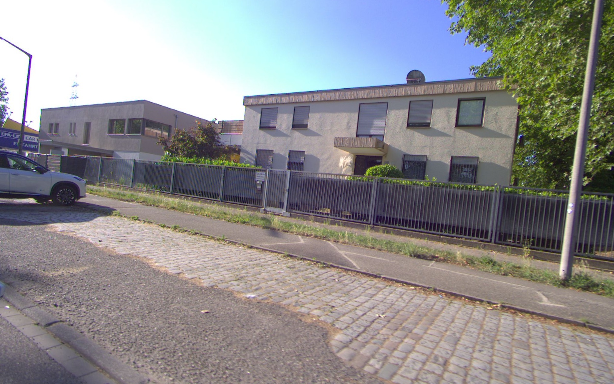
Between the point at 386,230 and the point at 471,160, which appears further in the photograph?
the point at 471,160

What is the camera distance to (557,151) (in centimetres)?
2549

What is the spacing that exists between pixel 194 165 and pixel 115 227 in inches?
431

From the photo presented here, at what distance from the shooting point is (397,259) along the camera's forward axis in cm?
736

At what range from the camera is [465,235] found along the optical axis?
39.4 ft

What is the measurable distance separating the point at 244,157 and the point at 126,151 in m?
14.8

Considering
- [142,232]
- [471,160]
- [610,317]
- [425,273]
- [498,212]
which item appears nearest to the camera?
[610,317]

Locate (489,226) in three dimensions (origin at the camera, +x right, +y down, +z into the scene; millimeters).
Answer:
(6046, 1109, 10707)

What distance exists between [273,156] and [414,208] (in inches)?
471

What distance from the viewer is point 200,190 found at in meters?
18.1

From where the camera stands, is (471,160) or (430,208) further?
(471,160)

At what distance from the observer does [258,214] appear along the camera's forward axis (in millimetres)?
12916

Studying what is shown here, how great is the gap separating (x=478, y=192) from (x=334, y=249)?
6.16m

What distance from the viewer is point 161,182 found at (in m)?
20.1

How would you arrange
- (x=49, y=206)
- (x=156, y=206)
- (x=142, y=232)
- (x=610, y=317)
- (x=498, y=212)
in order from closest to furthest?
(x=610, y=317), (x=142, y=232), (x=498, y=212), (x=49, y=206), (x=156, y=206)

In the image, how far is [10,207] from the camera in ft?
33.3

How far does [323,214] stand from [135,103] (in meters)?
25.1

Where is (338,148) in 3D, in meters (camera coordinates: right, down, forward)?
(1.65, -2.22, 17.40)

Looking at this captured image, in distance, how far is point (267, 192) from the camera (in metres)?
15.6

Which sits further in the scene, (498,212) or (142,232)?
(498,212)

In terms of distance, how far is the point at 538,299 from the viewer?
17.2 ft

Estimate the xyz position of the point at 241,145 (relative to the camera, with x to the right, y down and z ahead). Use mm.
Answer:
(-4644, -3162, 23395)

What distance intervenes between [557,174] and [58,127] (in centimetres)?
5180
